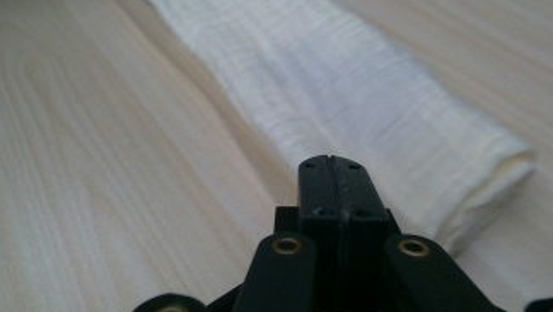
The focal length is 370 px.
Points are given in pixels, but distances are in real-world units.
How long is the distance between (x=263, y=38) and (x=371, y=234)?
0.141 m

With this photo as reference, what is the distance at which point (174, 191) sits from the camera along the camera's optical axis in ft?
0.511

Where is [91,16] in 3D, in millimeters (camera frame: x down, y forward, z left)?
(-86, 231, 113)

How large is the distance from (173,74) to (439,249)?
161mm

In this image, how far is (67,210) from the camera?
0.522ft

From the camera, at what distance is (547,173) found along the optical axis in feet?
0.444

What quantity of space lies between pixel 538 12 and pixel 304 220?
18.4 cm

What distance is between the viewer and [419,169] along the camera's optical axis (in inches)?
4.80

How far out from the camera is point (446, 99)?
143 mm

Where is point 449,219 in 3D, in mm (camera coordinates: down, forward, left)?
(18, 101, -48)

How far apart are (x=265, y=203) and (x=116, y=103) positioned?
9.7 centimetres

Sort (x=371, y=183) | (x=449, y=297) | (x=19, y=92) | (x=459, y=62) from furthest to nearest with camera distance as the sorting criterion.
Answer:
1. (x=19, y=92)
2. (x=459, y=62)
3. (x=371, y=183)
4. (x=449, y=297)

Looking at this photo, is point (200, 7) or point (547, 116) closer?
point (547, 116)

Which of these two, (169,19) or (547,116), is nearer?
(547,116)

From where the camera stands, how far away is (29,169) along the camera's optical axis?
0.174 meters

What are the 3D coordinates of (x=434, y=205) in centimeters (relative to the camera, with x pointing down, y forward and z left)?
(1.5, 10.7, -4.6)

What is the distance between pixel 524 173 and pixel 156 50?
0.181 metres

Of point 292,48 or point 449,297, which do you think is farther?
point 292,48

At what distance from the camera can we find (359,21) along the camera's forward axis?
18.4 centimetres

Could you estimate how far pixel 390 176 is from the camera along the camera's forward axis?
0.125 m

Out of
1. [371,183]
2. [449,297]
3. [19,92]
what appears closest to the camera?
[449,297]

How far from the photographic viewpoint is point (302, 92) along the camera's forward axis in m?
0.170
